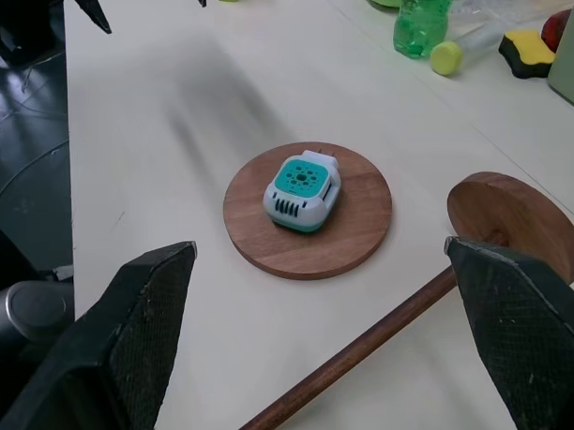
what is distance between point (389, 16) and point (531, 270)
[centimetres] Reply in plain English. Close to 55.7 cm.
please estimate depth for point (531, 270)
[centimetres] Reply in plain English. It's 7.2 cm away.
Estimate the real-world distance between point (570, 380) and point (489, 274). [centimetres] Reply in plain English. They're about 2.6 cm apart.
what depth is point (212, 111) at
[centimetres] Reply in plain English. The camera is 41.8 cm from point (212, 111).
What's the distance from my viewpoint to point (445, 213)? [centimetres] Reply in plain English. About 31.3 cm from the camera.
What's the distance to point (41, 317) from the camera position? [centimetres] Reply in plain English. The camera is 43.4 cm from point (41, 317).
